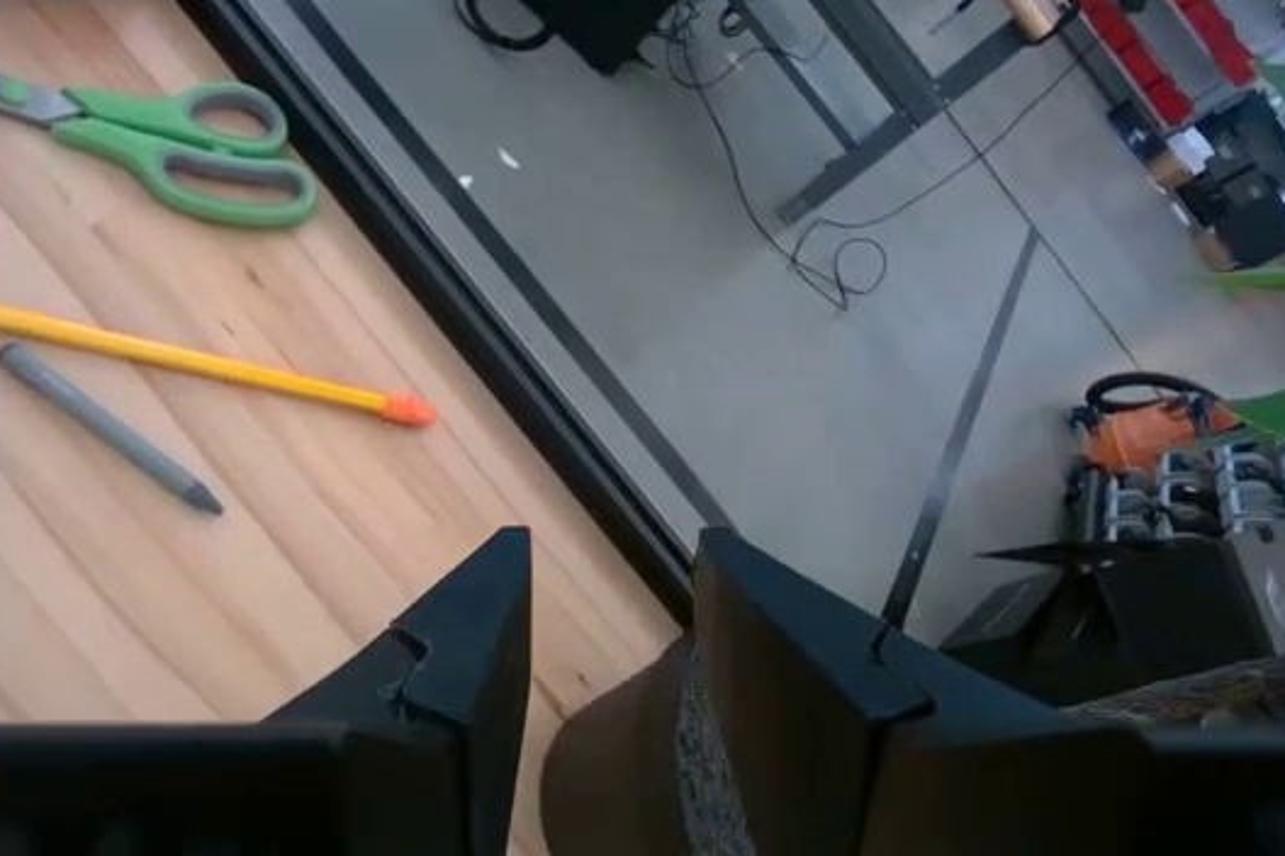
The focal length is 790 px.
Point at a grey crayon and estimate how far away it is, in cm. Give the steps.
Location: (20, 361)
Endpoints: (3, 348), (222, 510)
Span in pixels = sqrt((222 - 3)^2 + (510 - 348)^2) = 272 px
Real span ≈ 8.9 cm
Depth = focal length * real span / span in pixels = 790 * 8.9 / 272 = 25.8 cm
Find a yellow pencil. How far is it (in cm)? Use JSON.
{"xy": [402, 407], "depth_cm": 34.1}
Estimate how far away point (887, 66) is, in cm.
218.4
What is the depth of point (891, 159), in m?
3.270
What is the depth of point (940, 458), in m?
2.479
